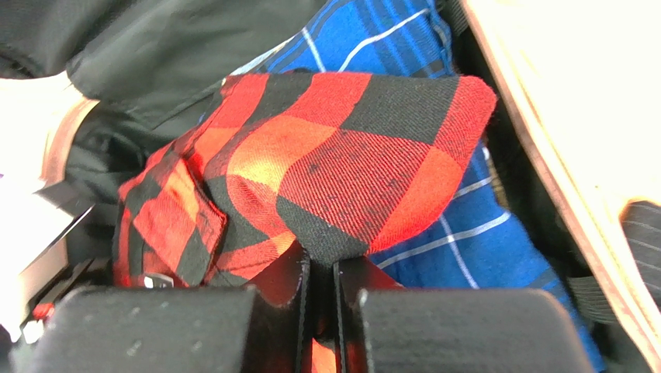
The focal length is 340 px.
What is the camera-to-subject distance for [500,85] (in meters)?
0.169

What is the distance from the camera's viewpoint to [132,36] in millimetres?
281

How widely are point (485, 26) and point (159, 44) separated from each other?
0.861 ft

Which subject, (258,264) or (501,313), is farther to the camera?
(258,264)

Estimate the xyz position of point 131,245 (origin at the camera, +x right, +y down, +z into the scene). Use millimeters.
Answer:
(-128, 40, 219)

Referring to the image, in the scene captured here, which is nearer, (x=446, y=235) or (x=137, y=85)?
(x=446, y=235)

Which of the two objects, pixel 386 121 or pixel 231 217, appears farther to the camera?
pixel 231 217

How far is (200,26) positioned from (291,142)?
0.214m

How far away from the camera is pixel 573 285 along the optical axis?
6.42 inches

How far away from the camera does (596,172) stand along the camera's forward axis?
23.8cm

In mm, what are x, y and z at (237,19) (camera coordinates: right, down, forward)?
(-77, -141, 287)

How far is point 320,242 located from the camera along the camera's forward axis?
0.326 feet

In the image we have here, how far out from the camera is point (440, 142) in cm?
11.0

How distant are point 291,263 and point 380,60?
148 mm

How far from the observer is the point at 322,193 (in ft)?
0.355

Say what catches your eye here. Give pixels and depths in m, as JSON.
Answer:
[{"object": "blue garment", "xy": [419, 40], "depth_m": 0.190}]

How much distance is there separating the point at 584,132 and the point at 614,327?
15.1 cm

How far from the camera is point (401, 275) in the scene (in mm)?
189
